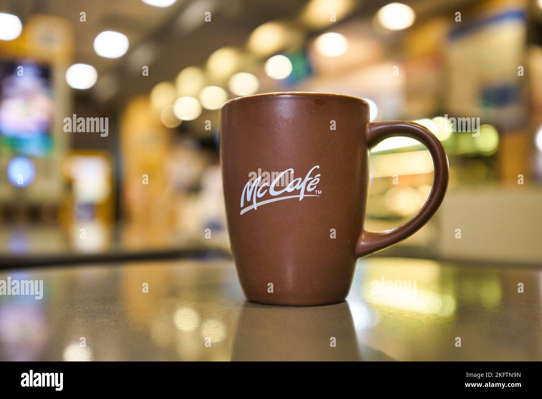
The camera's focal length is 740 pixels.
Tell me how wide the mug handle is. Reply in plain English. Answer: About 0.047 metres, judging by the image.
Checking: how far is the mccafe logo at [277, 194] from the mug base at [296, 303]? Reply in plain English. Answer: About 0.058 metres apart.
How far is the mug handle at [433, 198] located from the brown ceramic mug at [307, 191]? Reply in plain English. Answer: That's roughly 0.065 metres.
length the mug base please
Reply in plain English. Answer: 0.051 metres end to end.
